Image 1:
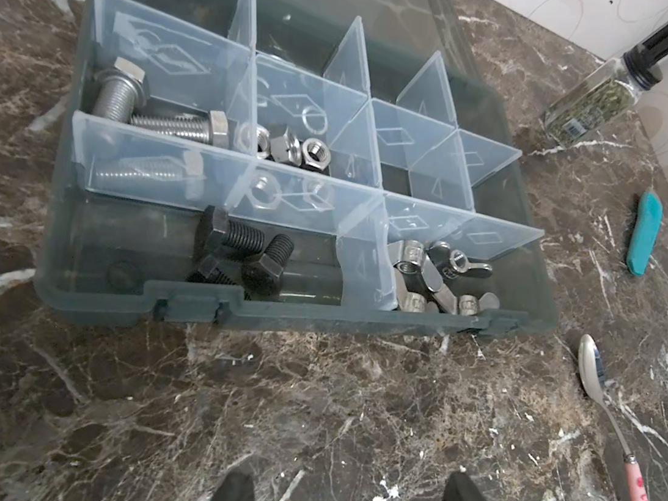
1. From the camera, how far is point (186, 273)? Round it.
About 9 inches.
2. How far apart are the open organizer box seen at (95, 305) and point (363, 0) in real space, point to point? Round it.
Just about 14 inches.
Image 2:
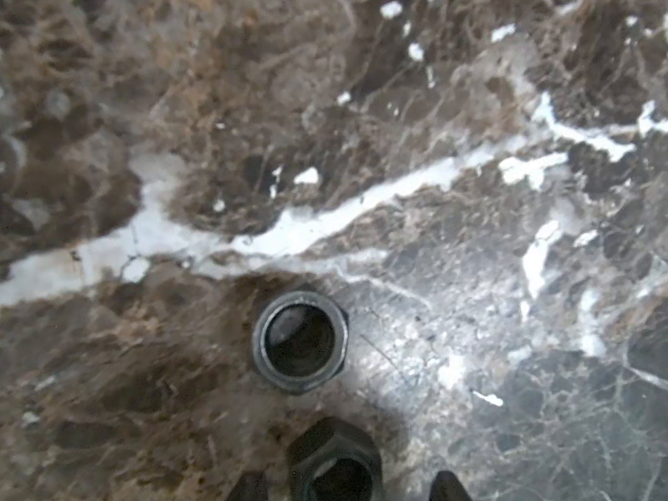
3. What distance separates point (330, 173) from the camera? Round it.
Estimated at 4 inches.
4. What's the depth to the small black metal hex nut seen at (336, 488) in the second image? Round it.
4 inches.
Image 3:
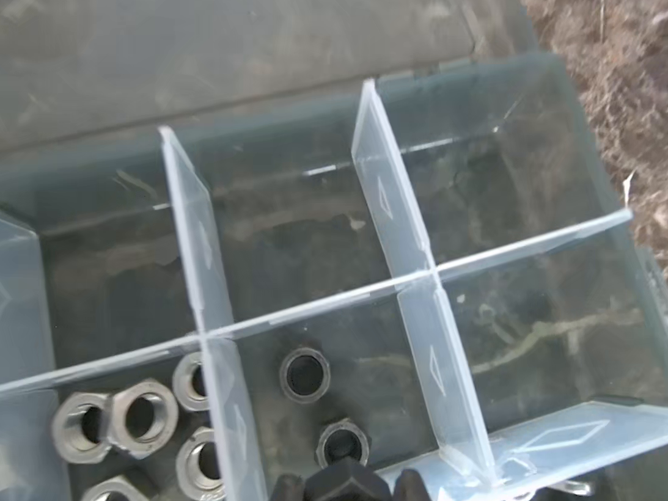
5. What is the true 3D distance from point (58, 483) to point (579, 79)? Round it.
Roughly 11 inches.
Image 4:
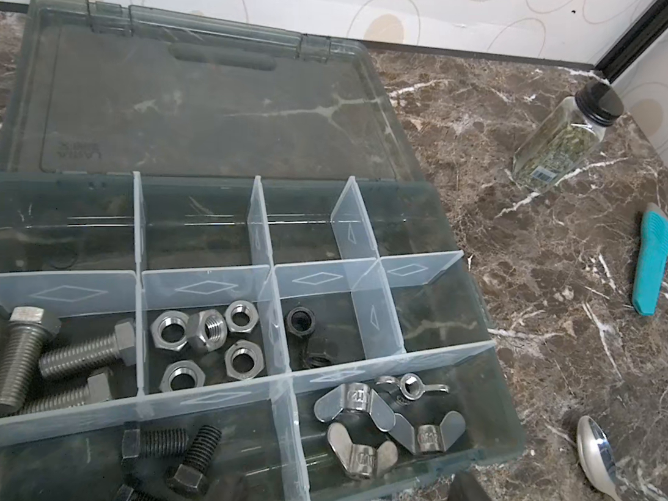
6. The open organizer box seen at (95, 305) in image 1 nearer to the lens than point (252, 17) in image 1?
yes
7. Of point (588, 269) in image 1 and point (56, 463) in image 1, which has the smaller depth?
Point (56, 463) in image 1.
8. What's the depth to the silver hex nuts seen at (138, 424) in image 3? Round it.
Close to 6 inches.
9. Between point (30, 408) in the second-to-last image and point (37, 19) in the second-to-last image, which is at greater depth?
Point (37, 19) in the second-to-last image lies farther out.
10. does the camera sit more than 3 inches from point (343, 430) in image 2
yes
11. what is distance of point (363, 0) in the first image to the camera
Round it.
I'd estimate 15 inches.
